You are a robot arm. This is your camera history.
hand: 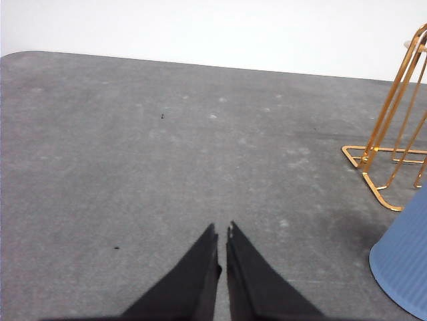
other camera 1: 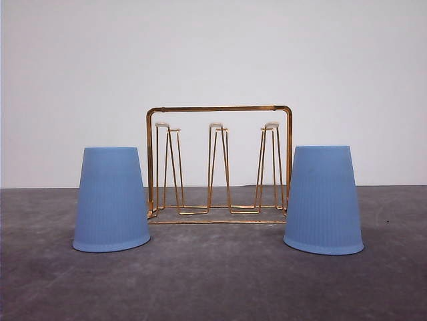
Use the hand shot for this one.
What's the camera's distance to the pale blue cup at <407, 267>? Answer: 22.5 centimeters
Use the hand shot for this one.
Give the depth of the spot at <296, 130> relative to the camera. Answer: 46.5 centimeters
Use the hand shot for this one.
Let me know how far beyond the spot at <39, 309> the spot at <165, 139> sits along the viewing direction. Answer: 20.3 centimeters
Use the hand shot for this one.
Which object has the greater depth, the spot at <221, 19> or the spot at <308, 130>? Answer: the spot at <221, 19>
